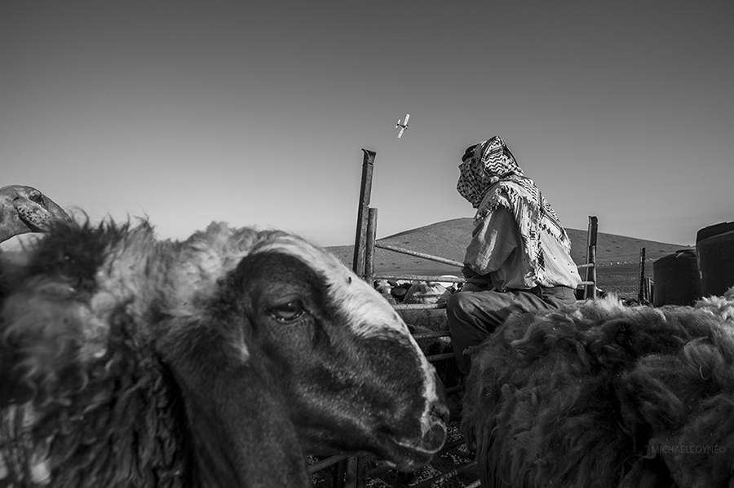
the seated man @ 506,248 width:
0.5 m
